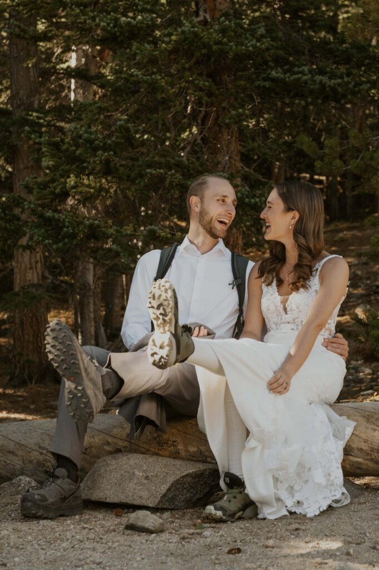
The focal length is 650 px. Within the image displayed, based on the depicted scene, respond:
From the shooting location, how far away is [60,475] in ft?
13.3

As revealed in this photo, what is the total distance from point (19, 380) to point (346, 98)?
7613mm

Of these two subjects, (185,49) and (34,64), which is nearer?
(185,49)

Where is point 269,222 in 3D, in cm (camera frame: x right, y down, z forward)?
(57, -45, 472)

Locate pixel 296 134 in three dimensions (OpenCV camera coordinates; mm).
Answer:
(1574, -2206, 9594)

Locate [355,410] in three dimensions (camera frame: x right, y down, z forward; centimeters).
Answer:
(120, 90, 471)

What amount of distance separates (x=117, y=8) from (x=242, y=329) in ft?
16.1

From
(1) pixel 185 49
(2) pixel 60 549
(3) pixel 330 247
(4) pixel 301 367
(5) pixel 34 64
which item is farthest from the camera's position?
(3) pixel 330 247

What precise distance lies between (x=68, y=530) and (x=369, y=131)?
211 inches

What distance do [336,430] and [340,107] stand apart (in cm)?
599

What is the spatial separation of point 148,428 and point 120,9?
5.56 meters

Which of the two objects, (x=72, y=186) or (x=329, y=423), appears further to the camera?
(x=72, y=186)

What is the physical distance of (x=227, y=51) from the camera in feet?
25.0

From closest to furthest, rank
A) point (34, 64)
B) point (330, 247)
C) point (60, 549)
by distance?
point (60, 549) < point (34, 64) < point (330, 247)

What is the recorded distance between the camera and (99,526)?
395 cm

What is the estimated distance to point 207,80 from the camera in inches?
314

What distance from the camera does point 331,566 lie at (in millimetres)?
3139

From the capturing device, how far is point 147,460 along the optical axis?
4.55m

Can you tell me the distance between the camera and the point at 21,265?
39.5 feet

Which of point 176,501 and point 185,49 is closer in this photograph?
point 176,501

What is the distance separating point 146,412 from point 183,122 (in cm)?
534

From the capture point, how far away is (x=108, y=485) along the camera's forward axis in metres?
4.42

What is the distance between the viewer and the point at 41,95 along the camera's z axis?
492 inches
